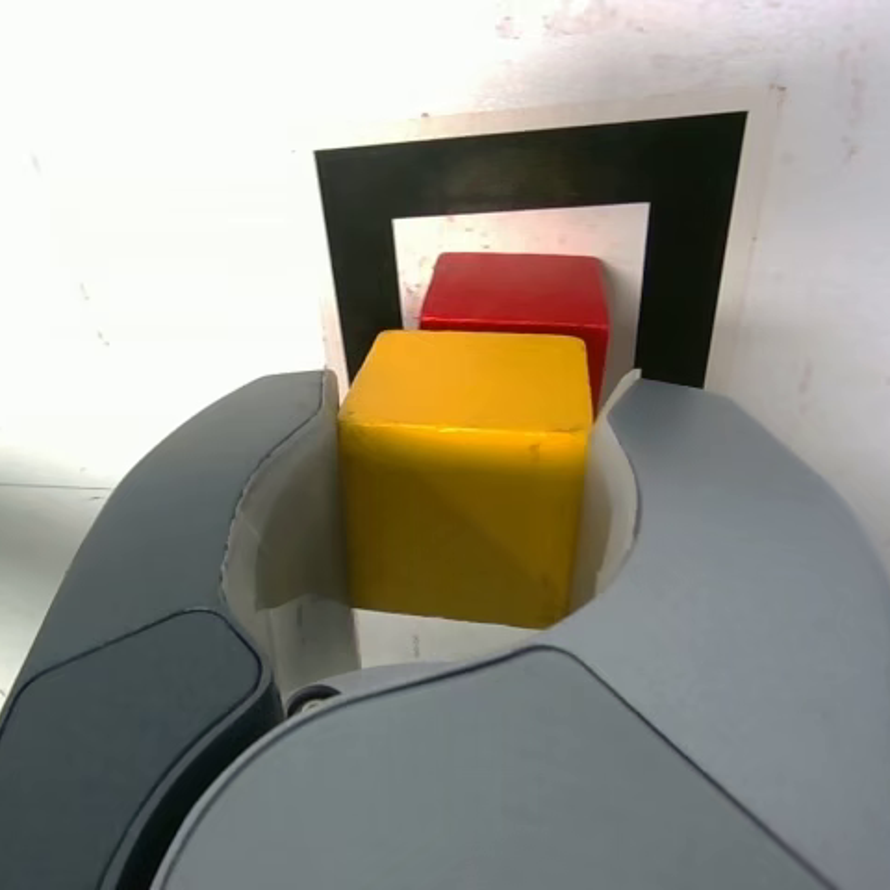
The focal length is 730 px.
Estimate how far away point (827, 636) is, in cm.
6.2
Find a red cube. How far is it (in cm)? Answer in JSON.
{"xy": [481, 292], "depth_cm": 16.4}
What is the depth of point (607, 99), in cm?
15.9
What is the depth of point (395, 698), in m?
0.060
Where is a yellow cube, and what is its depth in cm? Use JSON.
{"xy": [464, 427], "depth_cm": 10.7}
